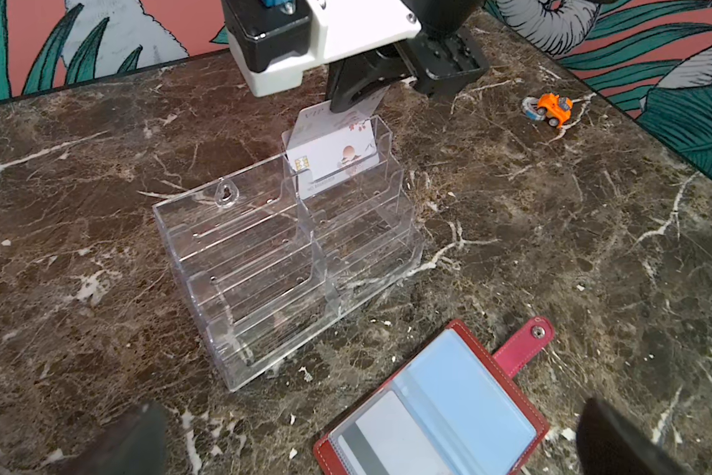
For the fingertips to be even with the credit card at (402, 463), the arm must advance 11.8 cm.
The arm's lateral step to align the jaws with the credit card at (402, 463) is 2.4 cm right.
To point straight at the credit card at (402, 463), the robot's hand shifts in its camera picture down.
